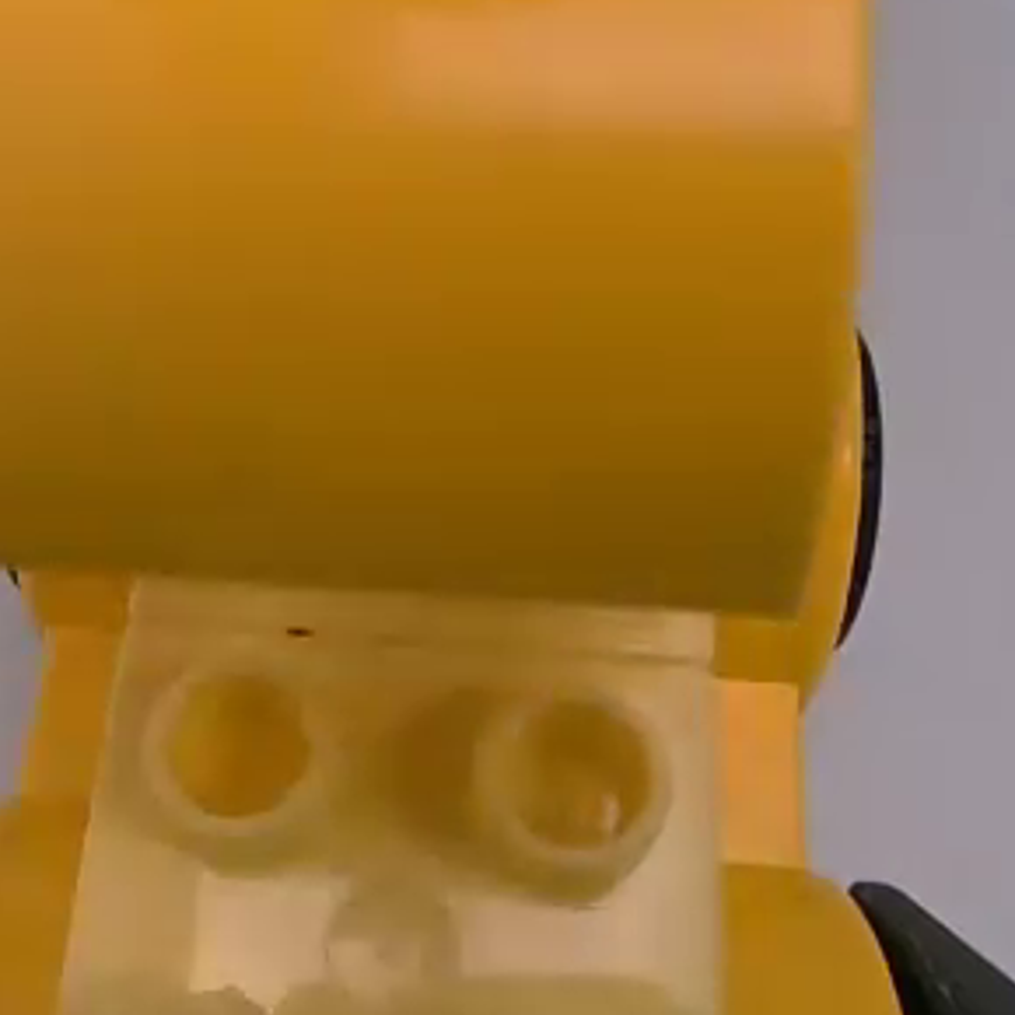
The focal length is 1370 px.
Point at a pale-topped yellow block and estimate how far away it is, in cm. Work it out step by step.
Position in the image: (379, 939)
Opposite edges: (68, 939), (722, 939)
Apparent span = 722 − 68 = 654 px
Physical span ≈ 3.1 cm
Depth = focal length × physical span ÷ apparent span = 1370 × 3.1 ÷ 654 = 6.5 cm
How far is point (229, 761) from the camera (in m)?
0.068
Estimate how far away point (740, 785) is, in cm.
8.2
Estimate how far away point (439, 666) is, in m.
0.068
